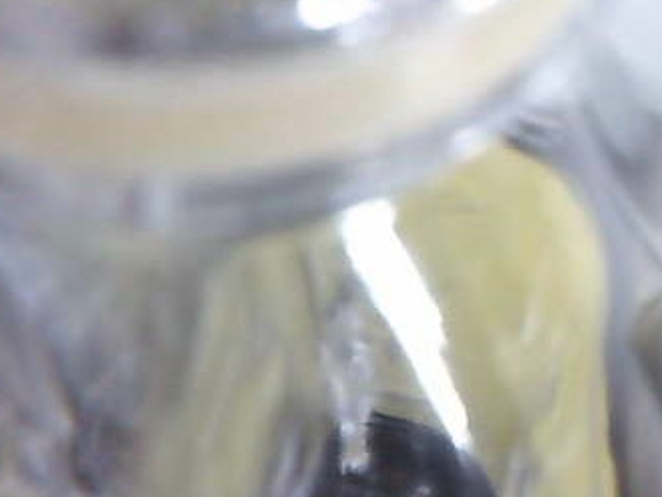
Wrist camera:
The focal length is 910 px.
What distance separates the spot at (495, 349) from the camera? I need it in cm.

18.7 centimetres

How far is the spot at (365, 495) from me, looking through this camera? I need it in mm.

178 millimetres

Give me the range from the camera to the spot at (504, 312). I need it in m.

0.189 metres

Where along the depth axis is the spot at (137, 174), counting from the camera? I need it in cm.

21.6 centimetres

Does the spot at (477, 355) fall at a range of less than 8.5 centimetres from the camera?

no

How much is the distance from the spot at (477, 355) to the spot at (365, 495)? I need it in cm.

3.6 centimetres

